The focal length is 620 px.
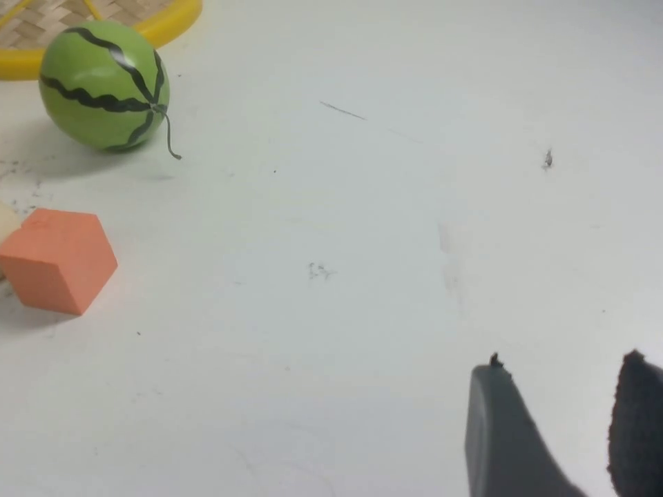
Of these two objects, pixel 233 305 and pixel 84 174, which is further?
pixel 84 174

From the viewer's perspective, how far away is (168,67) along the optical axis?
49.6 cm

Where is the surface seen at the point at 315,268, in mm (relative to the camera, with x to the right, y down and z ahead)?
(-8, 10, 314)

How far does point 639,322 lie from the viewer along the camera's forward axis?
27.4 centimetres

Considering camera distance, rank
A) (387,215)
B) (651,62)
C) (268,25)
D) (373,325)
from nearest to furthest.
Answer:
(373,325) < (387,215) < (651,62) < (268,25)

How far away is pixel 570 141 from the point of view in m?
0.375

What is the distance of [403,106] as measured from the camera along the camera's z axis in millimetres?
421

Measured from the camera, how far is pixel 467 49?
1.549 feet

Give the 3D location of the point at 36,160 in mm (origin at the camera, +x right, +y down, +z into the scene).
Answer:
(-195, -58, 411)

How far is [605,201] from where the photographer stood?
33.4 centimetres

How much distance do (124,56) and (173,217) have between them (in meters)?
0.100

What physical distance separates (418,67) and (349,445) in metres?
0.305

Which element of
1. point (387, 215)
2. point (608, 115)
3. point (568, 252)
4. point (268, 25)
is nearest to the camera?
point (568, 252)

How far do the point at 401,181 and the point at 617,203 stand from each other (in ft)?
0.371

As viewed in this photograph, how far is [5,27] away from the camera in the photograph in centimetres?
51.8

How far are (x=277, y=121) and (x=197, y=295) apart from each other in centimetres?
16.1

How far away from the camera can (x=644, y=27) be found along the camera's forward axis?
0.473 meters

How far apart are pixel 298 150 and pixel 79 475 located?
0.747 ft

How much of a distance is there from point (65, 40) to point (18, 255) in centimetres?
14.7

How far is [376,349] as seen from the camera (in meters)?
0.274

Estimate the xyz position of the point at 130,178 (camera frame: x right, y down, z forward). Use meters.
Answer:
(-0.125, -0.044, 0.387)

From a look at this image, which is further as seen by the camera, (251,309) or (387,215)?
(387,215)
